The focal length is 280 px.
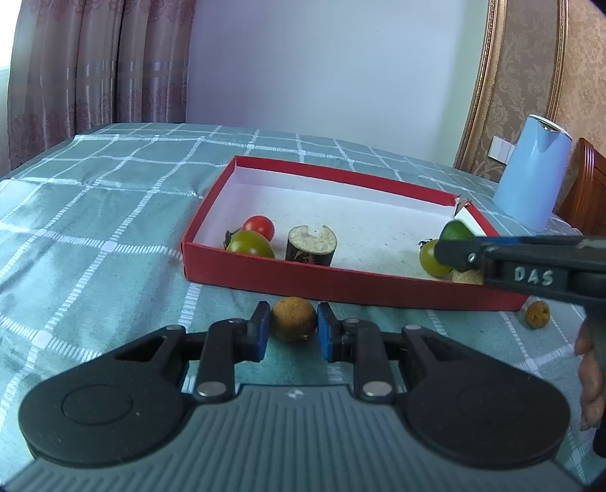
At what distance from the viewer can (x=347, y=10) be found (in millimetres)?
823

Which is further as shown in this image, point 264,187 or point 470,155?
point 470,155

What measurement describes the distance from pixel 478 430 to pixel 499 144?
1.190m

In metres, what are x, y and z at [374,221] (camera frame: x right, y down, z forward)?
(0.090, -0.021, 0.309)

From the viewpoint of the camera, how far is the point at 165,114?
1.098 m

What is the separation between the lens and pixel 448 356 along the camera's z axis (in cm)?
7.2

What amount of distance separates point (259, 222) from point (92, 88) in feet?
2.695

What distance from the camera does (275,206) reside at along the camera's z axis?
0.298m

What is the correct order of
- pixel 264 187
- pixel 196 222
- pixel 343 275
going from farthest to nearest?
pixel 264 187 → pixel 196 222 → pixel 343 275

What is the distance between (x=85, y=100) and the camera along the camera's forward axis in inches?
23.43

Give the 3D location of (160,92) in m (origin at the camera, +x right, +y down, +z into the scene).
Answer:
(-0.586, -0.639, 1.004)

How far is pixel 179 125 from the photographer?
578mm

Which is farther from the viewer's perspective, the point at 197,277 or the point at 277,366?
the point at 197,277

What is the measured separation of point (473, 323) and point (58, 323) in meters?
0.309

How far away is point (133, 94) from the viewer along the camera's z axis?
2.595 ft

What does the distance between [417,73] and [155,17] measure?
3.514 ft

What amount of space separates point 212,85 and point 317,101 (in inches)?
18.97

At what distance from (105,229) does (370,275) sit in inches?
9.00

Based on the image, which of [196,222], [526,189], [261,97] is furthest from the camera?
[261,97]

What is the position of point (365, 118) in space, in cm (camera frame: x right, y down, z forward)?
(28.3, -49.0, 104.2)

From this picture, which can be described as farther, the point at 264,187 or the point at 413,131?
the point at 413,131

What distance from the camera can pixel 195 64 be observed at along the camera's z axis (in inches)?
41.30

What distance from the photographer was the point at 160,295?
0.565ft
